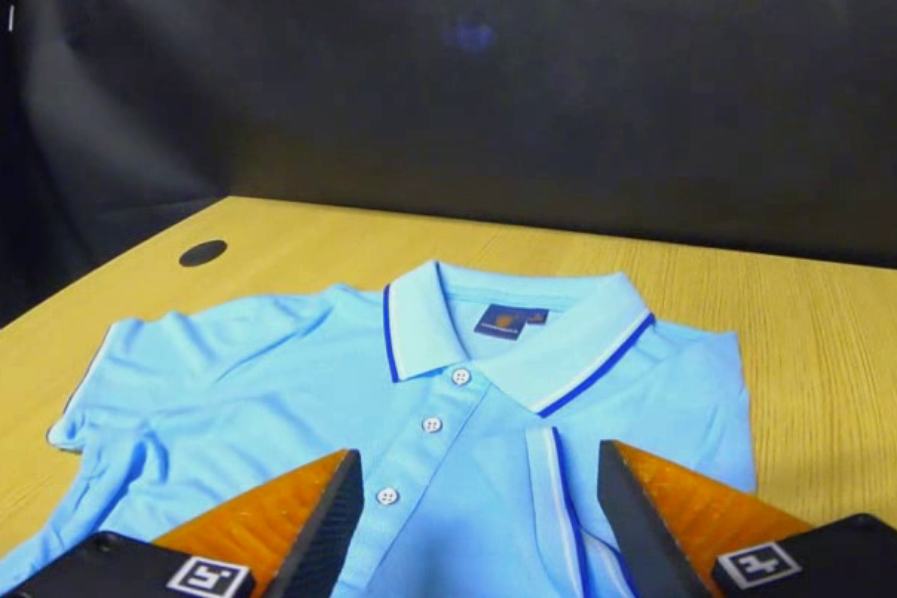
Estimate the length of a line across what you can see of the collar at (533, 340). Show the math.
Real span ~ 14.7 cm
Edge pixels: (385, 331), (628, 347)
Span in pixels = sqrt((628 - 385)**2 + (347 - 331)**2) = 244 px
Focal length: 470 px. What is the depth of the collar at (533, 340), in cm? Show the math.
Distance from the camera = focal length * real span / span in pixels = 470 * 14.7 / 244 = 28.3 cm
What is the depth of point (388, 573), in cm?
14.6
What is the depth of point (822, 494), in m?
0.144
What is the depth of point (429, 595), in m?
0.135
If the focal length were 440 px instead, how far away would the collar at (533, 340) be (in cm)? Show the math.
Distance from the camera = focal length * real span / span in pixels = 440 * 14.7 / 244 = 26.5 cm
